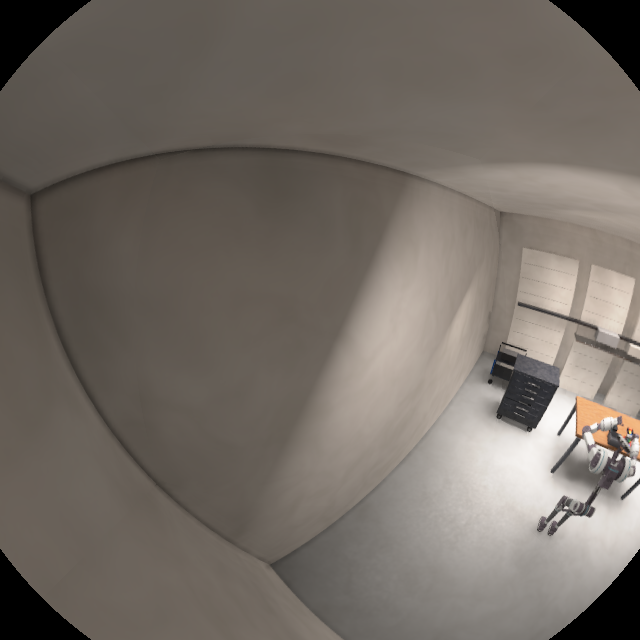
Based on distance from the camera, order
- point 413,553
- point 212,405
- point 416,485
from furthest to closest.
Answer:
1. point 416,485
2. point 413,553
3. point 212,405

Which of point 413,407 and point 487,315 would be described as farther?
point 487,315

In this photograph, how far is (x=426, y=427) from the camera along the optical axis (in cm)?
292.8

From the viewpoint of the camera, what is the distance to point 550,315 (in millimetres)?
2965

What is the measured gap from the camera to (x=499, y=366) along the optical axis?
3706 mm

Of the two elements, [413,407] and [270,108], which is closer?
[270,108]

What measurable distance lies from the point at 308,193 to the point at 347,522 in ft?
9.901

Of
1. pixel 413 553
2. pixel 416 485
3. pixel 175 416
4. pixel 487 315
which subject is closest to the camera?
pixel 175 416

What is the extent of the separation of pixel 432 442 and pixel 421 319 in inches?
88.38

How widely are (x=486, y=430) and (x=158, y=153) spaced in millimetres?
4418

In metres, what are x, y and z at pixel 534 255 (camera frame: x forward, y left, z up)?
(2.950, -3.911, 1.176)

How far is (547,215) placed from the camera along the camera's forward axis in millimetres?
2286

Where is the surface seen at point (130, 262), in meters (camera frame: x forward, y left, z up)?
(0.517, 0.547, 0.166)

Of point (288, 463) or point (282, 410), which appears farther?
point (288, 463)

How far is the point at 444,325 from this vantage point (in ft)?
7.124

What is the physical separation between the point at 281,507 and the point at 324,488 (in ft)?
1.350

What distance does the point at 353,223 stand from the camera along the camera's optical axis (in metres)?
1.031

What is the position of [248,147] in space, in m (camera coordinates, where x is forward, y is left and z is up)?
(0.634, 0.244, 0.588)

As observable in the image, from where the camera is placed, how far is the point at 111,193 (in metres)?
0.414

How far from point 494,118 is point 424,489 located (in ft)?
10.874

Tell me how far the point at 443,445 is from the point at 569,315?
370.7 cm

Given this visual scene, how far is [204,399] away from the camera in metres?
0.779

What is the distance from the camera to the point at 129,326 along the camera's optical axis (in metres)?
0.556
